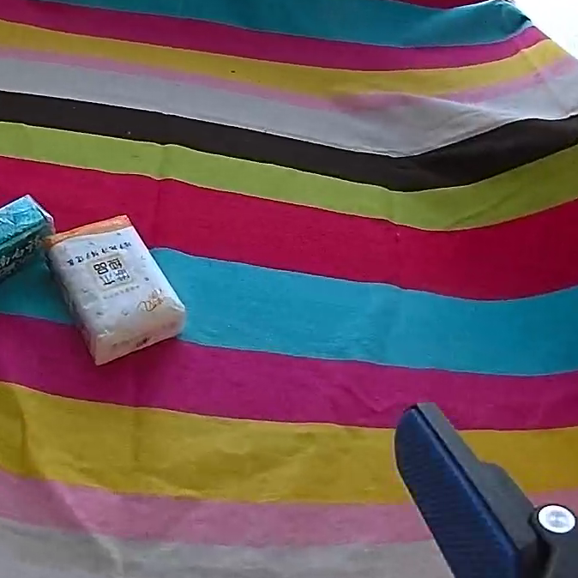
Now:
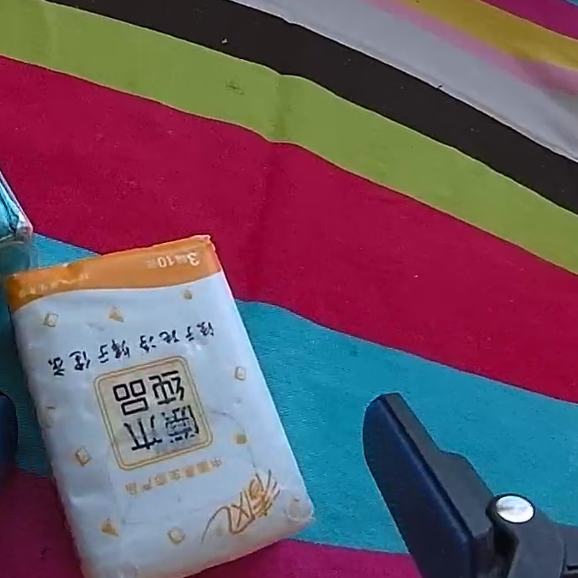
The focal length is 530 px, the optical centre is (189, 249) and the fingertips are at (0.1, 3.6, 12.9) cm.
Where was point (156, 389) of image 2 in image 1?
[110, 265]
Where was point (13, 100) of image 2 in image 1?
[22, 179]
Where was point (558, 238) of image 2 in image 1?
[356, 200]
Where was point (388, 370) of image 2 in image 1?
[233, 271]
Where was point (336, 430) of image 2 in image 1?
[207, 298]
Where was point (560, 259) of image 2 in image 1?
[355, 211]
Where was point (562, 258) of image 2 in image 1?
[358, 210]
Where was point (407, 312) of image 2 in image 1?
[245, 246]
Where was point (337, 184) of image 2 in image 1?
[197, 194]
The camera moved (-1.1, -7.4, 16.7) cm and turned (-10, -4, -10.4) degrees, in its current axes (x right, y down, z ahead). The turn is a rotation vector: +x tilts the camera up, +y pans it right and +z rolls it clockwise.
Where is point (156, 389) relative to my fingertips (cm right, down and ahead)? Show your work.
Match in image 1: (110, 265)
Lens distortion: small
Without the rotation = (110, 265) rotated by (10, 4, 10.4) degrees = (153, 161)
Parallax in y = 161 - 389 = -228 px
Pixels from centre = 161 - 249 = -88 px
Depth = (focal length · move down - pixels from centre · move ahead) / parallax = (530 · (-7.4) - (-88) · 16.7) / (-228) = (-3922 - (-1469.6)) / (-228) = -2452.4 / (-228) = 10.8 cm
Right of the camera = (x - centre x) · depth / focal length = (156 - 189) · 10.8 / 530 = -0.7 cm
Down from the camera = (y - centre y) · depth / focal length = (389 - 249) · 10.8 / 530 = 2.9 cm
From the fingertips = (right, down, depth) - fingertips = (-0.7, 2.9, 10.8) - (0.1, 3.6, 12.9) = (-0.8, -0.7, -2.1) cm
Is that point where the fingertips would close? maybe
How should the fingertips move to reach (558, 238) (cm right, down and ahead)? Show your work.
Match in image 1: (356, 200)
Lens distortion: too large to triangulate
Depth ≈ 20.9 cm
Right of the camera ≈ 17.7 cm
Down from the camera ≈ -0.5 cm
From the fingertips = (right, down, depth) - fingertips = (17.7, -0.5, 20.9) - (0.1, 3.6, 12.9) = (17.6, -4.1, 8.0) cm
Is that point where the fingertips would close? no
